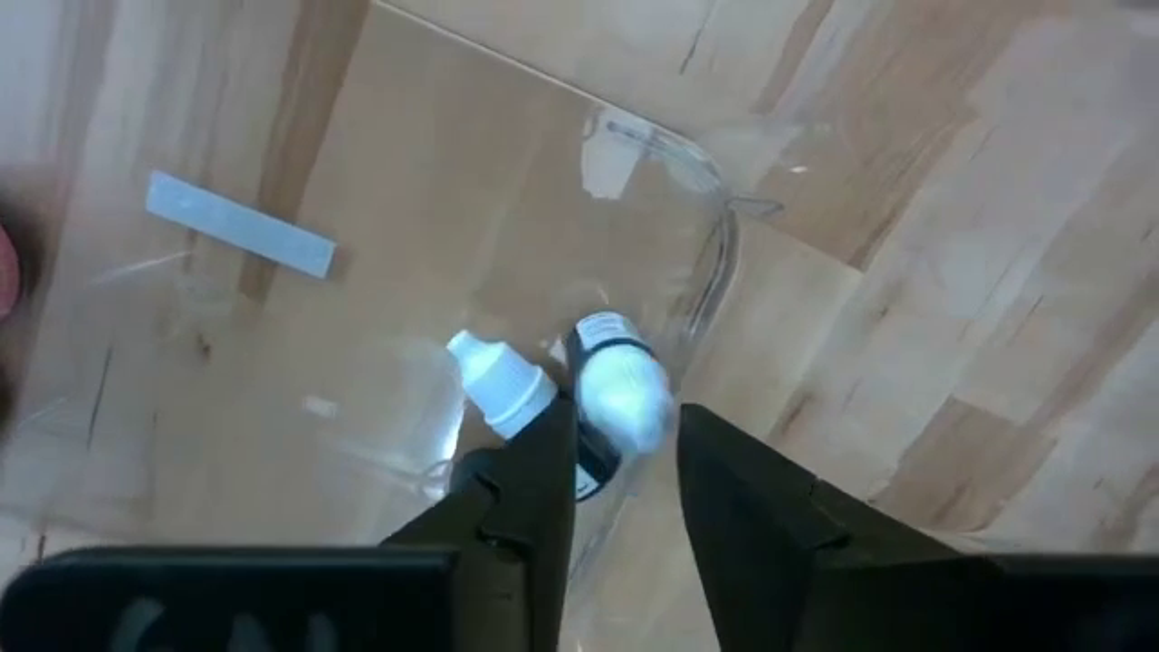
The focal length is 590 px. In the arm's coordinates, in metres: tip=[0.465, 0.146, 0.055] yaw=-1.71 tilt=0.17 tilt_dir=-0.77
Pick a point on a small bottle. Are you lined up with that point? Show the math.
Small bottle: pixel (625, 401)
Where the gripper would land: (631, 419)
Error right in the image ≈ -0.002 m
Error up in the image ≈ 0.004 m
Image right, in the arm's axes = (cos(yaw), sin(yaw)) = (cos(-1.71), sin(-1.71)) = (-0.139, -0.990)
Image up, in the arm's axes = (-sin(yaw), cos(yaw)) = (0.990, -0.139)
Move = error right · image right + error up · image up = -0.002 · (-0.139, -0.990) + 0.004 · (0.990, -0.139) = (0.004, 0.001) m
Goal = tip + move = (0.465, 0.146) + (0.004, 0.001) = (0.469, 0.147) m
Distance to move = √(0.004² + 0.001²) = 0.004 m
Lined up (within 0.02 m)? 0.004 < 0.02, so yes
